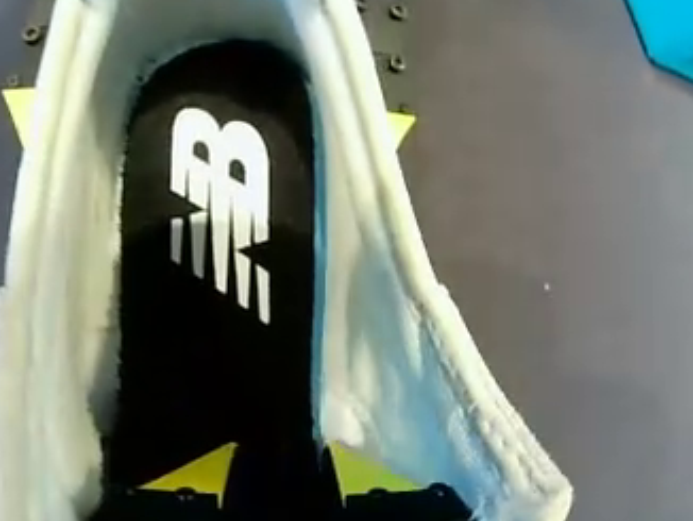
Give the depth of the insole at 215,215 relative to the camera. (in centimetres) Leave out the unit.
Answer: 11.7
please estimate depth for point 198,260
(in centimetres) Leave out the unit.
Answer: 11.5
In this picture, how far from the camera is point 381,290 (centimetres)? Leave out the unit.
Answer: 9.0
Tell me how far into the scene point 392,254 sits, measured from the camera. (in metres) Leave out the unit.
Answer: 0.085
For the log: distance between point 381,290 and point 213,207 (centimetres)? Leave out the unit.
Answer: 5.4
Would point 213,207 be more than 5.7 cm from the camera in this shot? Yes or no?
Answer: Yes
